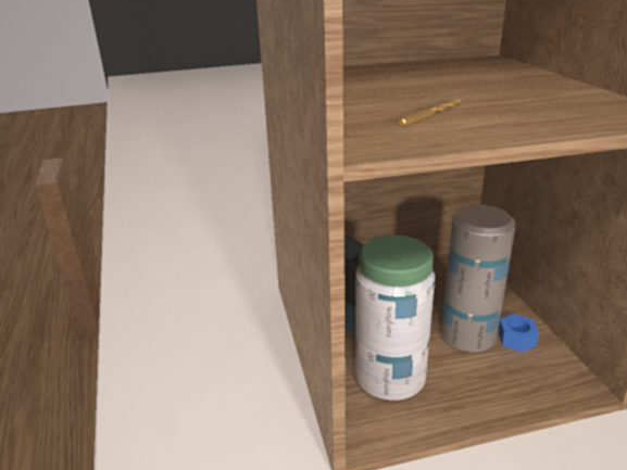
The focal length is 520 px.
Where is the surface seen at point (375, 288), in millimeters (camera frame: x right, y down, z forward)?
(47, 40, 396)

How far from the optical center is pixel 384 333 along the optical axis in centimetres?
41.0

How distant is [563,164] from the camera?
0.463 meters

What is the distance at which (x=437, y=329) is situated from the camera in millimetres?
527

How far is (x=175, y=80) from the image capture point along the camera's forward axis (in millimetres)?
1585

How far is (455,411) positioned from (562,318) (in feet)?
0.497

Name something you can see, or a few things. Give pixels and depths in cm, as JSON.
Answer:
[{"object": "jar", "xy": [393, 316], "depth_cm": 39.9}, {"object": "nut", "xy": [521, 327], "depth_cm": 51.2}]

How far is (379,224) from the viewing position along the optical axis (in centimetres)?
60.3

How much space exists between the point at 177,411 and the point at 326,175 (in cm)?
28.6

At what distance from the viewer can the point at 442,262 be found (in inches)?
25.00

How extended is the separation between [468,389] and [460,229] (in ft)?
0.459

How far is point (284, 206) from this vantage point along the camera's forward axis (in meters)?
0.468

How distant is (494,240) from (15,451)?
1462 millimetres

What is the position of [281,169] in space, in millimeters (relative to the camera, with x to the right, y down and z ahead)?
(-27, -56, 449)

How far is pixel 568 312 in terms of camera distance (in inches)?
19.18
